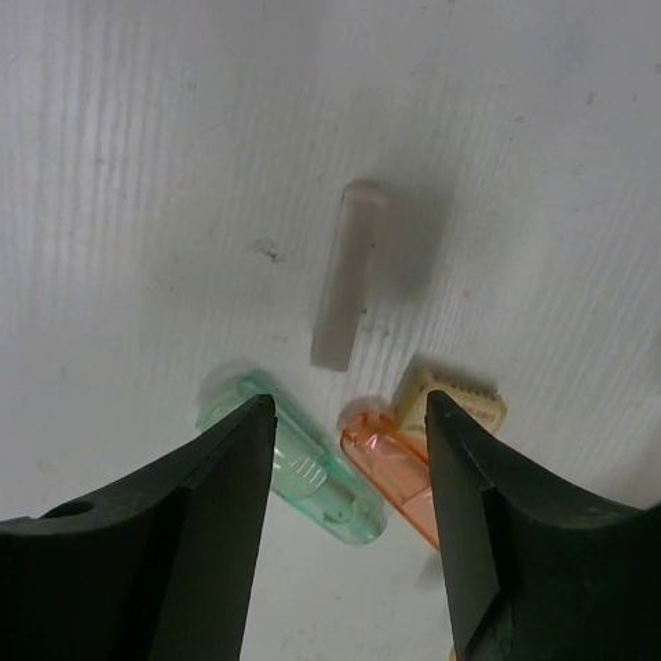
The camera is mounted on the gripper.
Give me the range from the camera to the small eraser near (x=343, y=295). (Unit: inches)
Depth: 6.9 inches.
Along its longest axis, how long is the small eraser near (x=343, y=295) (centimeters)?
Estimated 6.3 centimeters.
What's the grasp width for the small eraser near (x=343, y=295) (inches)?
0.5 inches or so.
